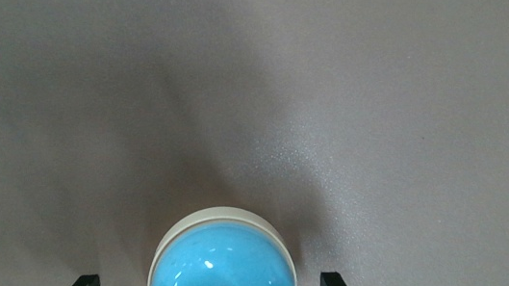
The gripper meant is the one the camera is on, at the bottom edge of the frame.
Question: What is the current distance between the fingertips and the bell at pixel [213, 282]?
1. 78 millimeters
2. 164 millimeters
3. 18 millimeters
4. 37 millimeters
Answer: 4

